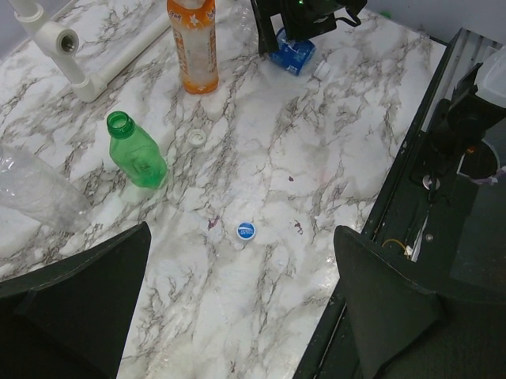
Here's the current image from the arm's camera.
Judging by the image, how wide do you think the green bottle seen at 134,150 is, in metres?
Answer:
0.057 m
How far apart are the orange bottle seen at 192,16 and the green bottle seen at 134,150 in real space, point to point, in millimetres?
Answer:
196 mm
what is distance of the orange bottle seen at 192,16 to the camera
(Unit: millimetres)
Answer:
410 mm
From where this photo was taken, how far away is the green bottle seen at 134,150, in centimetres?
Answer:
39.2 cm
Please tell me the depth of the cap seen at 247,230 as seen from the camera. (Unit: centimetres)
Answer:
46.9 cm
